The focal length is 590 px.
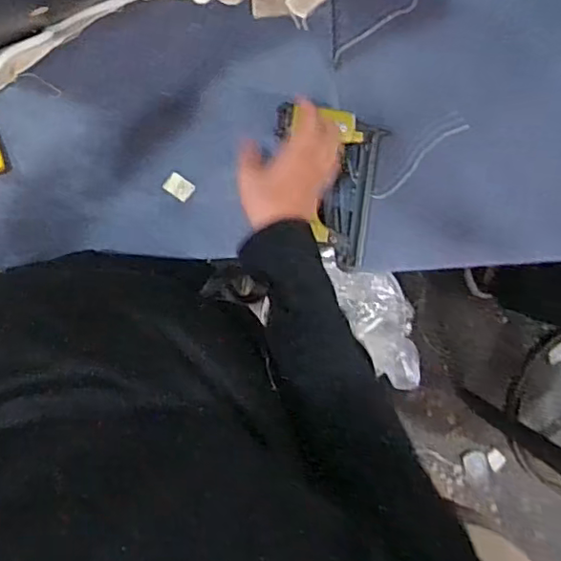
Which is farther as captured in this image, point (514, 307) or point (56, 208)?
point (514, 307)

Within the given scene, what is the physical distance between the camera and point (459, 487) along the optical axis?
1.692 metres

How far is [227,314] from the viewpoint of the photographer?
53.7 cm

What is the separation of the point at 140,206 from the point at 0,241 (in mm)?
183

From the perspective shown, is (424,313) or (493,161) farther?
(424,313)

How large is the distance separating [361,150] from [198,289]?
319 mm

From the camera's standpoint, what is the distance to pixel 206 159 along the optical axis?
72.9 centimetres

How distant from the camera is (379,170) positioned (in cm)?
77.3

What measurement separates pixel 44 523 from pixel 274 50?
602mm

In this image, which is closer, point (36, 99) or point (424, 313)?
point (36, 99)

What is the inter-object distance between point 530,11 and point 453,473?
1.218m

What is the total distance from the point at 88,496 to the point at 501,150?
2.537 ft

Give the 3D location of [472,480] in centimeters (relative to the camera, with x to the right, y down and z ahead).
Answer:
(46.2, 48.2, 168.1)

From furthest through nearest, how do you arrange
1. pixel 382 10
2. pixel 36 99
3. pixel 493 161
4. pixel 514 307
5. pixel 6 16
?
pixel 514 307 > pixel 493 161 > pixel 382 10 > pixel 36 99 > pixel 6 16

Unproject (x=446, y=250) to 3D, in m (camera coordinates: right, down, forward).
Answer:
(0.231, -0.049, 0.895)

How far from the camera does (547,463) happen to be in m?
1.529

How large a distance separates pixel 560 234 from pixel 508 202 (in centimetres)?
8.0

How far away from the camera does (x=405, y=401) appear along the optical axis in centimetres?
173.3

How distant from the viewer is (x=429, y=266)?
36.92 inches

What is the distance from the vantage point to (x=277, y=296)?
567 mm

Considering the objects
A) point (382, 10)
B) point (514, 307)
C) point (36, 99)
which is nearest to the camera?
point (36, 99)

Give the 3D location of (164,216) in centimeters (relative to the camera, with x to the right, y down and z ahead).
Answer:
(-14.9, -8.3, 73.6)

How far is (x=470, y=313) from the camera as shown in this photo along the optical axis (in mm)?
1628
